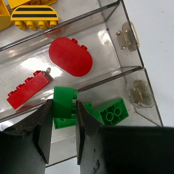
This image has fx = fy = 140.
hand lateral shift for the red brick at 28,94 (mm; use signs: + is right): -52
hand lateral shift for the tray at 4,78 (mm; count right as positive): -99
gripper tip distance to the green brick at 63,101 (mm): 8
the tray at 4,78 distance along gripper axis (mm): 75
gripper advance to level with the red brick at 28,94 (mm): 36
